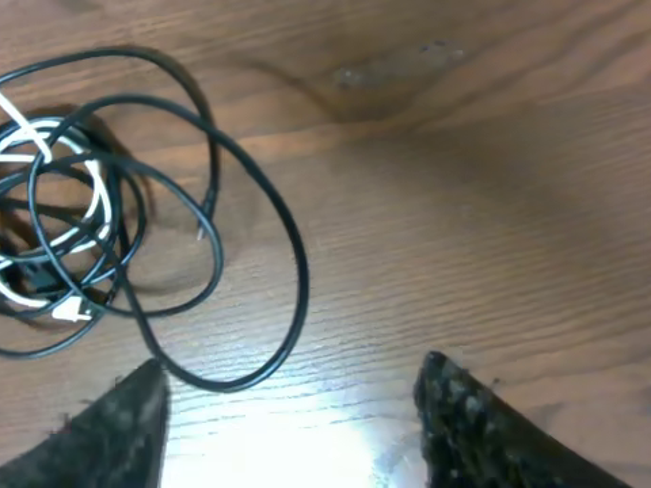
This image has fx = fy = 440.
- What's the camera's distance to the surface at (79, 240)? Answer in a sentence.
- Along the camera's viewing axis, the surface at (79, 240) is 26.4 cm out.
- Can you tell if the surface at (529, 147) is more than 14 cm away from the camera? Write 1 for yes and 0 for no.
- 1
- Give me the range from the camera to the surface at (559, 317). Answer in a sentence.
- The surface at (559, 317) lies at roughly 28.0 cm from the camera.
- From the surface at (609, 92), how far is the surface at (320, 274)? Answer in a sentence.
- The surface at (320, 274) lies at a distance from the surface at (609, 92) of about 21.0 cm.
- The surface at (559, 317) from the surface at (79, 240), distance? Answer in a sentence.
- The surface at (559, 317) and the surface at (79, 240) are 30.1 cm apart.
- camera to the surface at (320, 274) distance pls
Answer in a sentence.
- The distance between the lens and the surface at (320, 274) is 27.7 cm.
